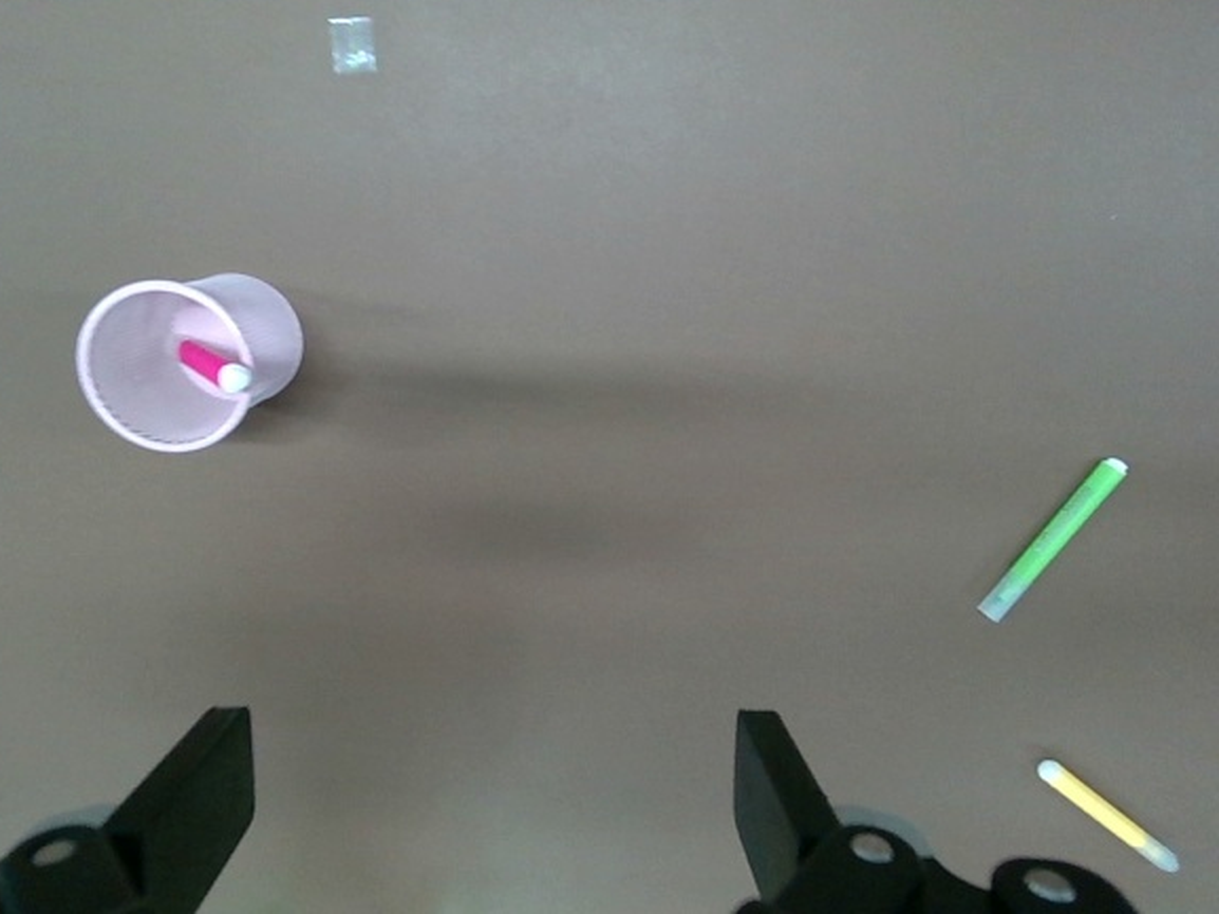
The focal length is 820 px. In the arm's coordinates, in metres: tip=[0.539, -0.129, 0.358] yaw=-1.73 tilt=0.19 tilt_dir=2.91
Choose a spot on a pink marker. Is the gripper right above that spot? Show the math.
Pink marker: pixel (227, 374)
Going straight down, the gripper lands at: (540, 358)
Error right in the image ~ -0.151 m
Error up in the image ~ 0.019 m
Image right, in the arm's axes = (cos(yaw), sin(yaw)) = (cos(-1.73), sin(-1.73)) = (-0.159, -0.987)
Image up, in the arm's axes = (-sin(yaw), cos(yaw)) = (0.987, -0.159)
Move = error right * image right + error up * image up = -0.151 * (-0.159, -0.987) + 0.019 * (0.987, -0.159) = (0.043, 0.146) m
Goal = tip + move = (0.539, -0.129) + (0.043, 0.146) = (0.582, 0.017) m
Length of the move = sqrt(0.043**2 + 0.146**2) = 0.152 m
Lined up (within 0.02 m)? 0.152 >= 0.02, so no
